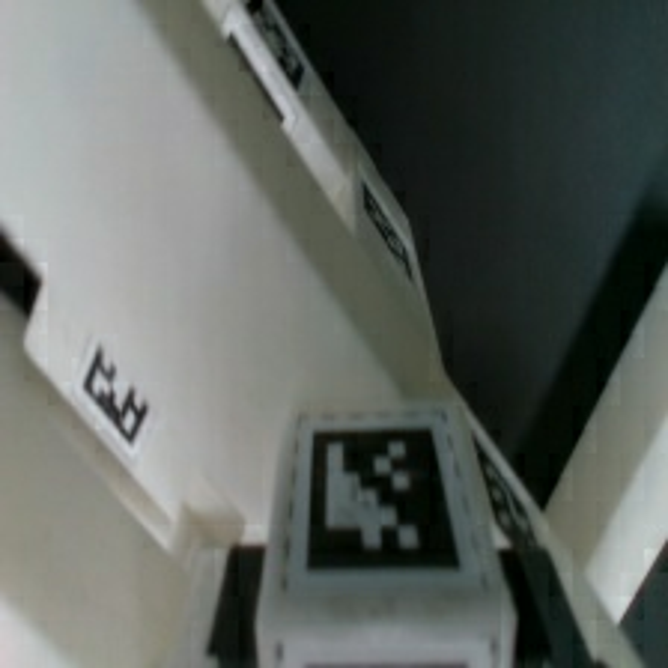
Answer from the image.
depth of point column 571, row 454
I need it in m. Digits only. 0.19
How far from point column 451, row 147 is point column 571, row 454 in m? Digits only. 0.09
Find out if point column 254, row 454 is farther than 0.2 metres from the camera no
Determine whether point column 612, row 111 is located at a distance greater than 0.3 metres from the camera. no
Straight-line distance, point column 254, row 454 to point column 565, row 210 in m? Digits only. 0.13
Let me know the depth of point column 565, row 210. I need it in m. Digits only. 0.17
